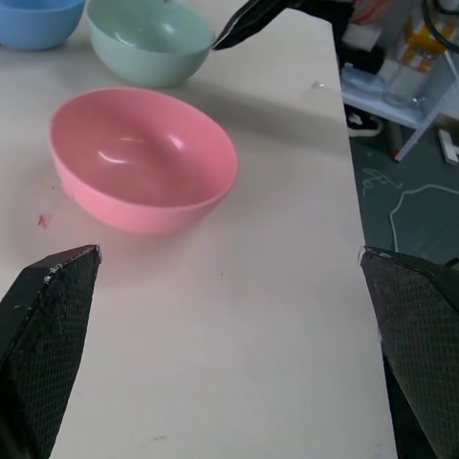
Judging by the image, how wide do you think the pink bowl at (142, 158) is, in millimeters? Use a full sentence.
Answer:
Side to side, the width of the pink bowl at (142, 158) is about 122 millimeters.
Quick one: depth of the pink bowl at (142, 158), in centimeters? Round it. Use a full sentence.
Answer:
The range from the camera to the pink bowl at (142, 158) is 31 centimeters.
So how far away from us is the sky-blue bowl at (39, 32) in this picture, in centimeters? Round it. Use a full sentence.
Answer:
The sky-blue bowl at (39, 32) is at a depth of 35 centimeters.
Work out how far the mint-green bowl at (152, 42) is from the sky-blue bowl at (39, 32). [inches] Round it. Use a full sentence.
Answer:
distance from the mint-green bowl at (152, 42) to the sky-blue bowl at (39, 32) is roughly 5 inches
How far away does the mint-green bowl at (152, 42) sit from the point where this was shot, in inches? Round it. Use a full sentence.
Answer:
The mint-green bowl at (152, 42) sits 16 inches from the camera.
